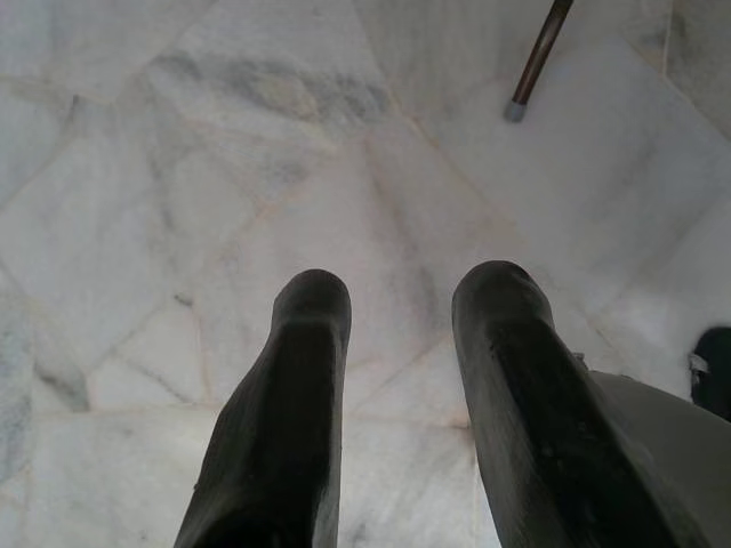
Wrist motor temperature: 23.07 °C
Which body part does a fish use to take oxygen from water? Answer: A fish uses its gills to take oxygen from water.
depth from camera for the surface at (38, 347)
Use a full sentence. Answer: The camera is separated from the surface at (38, 347) by 70.2 cm.
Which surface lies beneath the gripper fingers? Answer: The pale, veined stone floor lies beneath the gripper fingers.
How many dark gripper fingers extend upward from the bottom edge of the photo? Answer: Two dark gripper fingers extend upward from the bottom edge.
What's the distance from my viewpoint to the pale marble floor located at (173, 171)? Use a full sentence. Answer: The pale marble floor located at (173, 171) sits 67.6 cm from the camera.
Please give distance of the surface at (608, 190) from the pale marble floor located at (173, 171). Use a full sentence. Answer: As the crow flies, the surface at (608, 190) to the pale marble floor located at (173, 171) is 59.1 cm.
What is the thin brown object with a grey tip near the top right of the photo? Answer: A thin rod or leg with a grey end cap.
Need the farther of the surface at (608, 190) and the surface at (64, 244) from the camera. Use a full sentence. Answer: Between the surface at (608, 190) and the surface at (64, 244), the one lying at greater depth is the surface at (64, 244).
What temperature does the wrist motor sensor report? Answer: 23.07 °C
